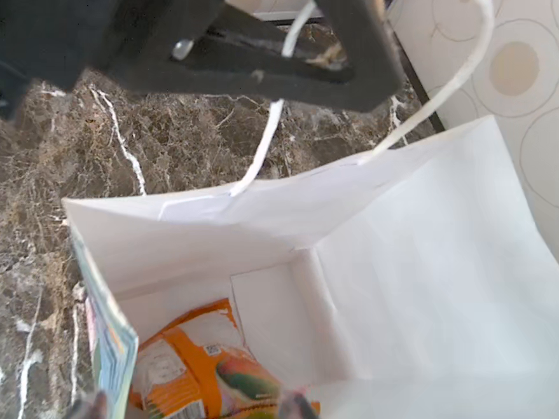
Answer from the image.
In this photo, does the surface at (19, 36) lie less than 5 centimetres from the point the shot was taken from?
no
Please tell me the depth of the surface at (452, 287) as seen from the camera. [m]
0.272 metres from the camera.
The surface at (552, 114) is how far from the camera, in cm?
I'd estimate 53.2 centimetres.
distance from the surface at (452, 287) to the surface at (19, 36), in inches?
About 10.2 inches, straight-line.
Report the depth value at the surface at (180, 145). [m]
About 0.477 metres.
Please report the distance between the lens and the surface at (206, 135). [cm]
49.5 centimetres from the camera.
